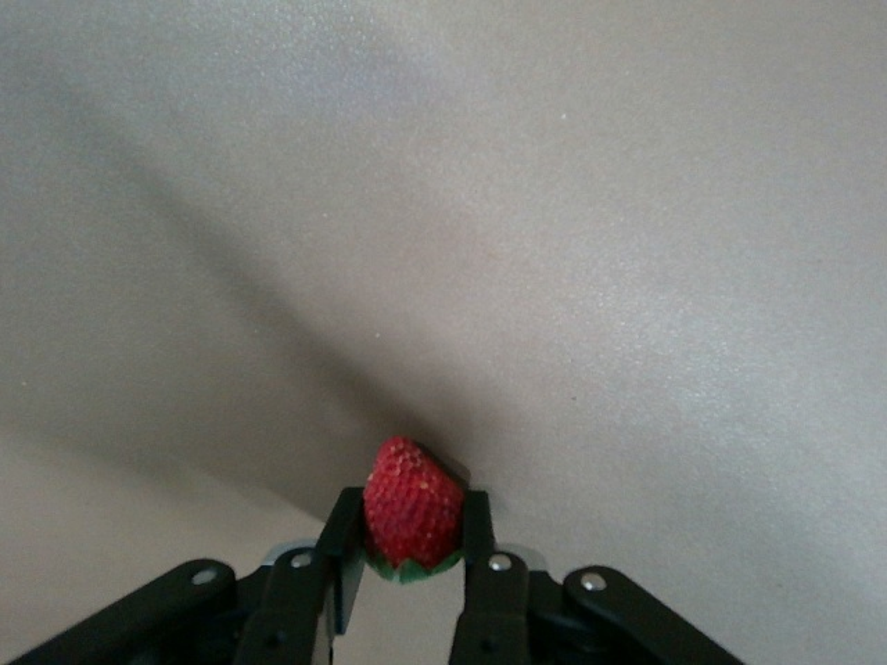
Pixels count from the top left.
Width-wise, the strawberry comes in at 0.028 m.
